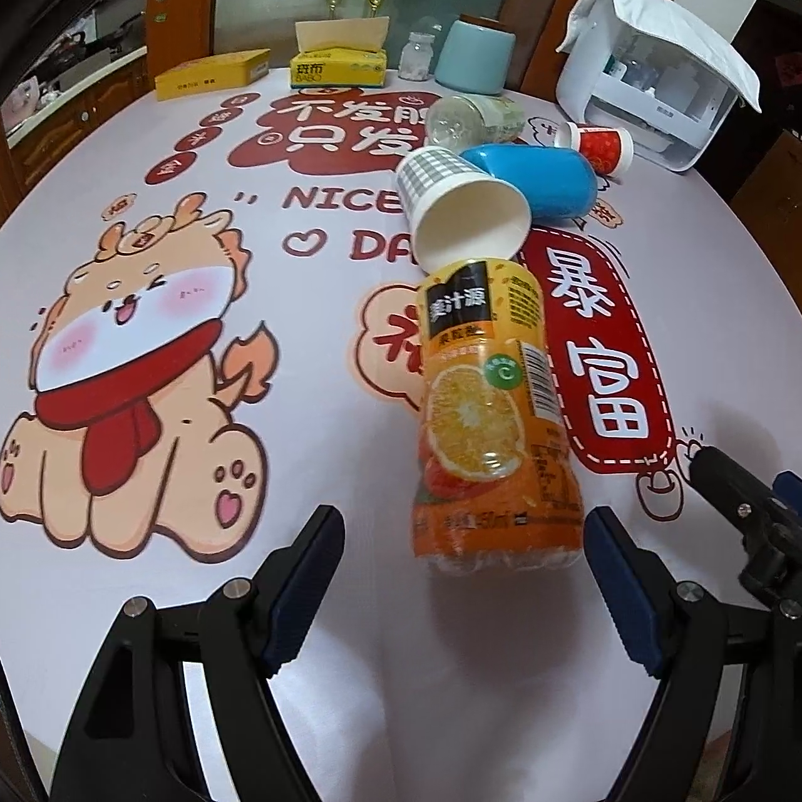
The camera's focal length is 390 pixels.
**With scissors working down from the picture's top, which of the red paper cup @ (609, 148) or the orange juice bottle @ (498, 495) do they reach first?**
the red paper cup

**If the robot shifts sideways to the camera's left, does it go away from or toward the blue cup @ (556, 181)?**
away from

